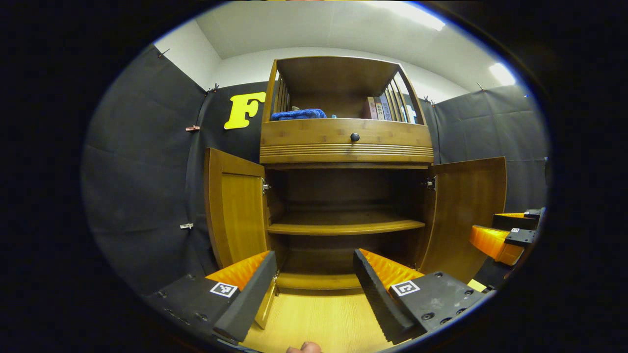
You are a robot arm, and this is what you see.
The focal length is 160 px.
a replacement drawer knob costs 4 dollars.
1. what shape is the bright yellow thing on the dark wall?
it's shaped like a capital letter f.
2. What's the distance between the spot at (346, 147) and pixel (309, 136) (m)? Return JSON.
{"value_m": 0.113}
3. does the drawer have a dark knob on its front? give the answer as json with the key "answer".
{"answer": "yes"}
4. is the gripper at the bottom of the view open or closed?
the gripper is open, with a wide gap between its two fingers.
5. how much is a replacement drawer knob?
a replacement drawer knob costs 4 dollars.
